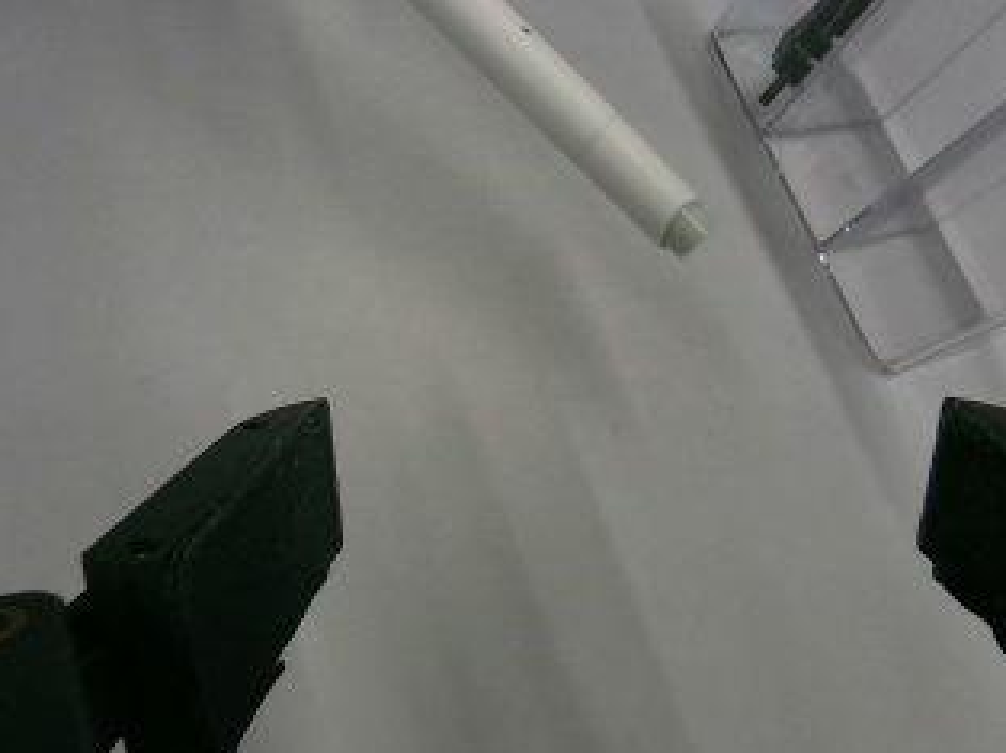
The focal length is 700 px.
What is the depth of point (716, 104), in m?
0.219
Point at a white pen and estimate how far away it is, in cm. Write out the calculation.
Location: (565, 97)
Edge pixels: (543, 133), (589, 88)
Apparent size = sqrt((589 - 543)^2 + (133 - 88)^2) = 64 px
Physical size ≈ 1.2 cm
Depth = focal length * physical size / apparent size = 700 * 1.2 / 64 = 13.1 cm
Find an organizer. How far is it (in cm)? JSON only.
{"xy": [994, 174], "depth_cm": 16.0}
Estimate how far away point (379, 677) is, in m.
0.132
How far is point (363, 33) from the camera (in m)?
0.181
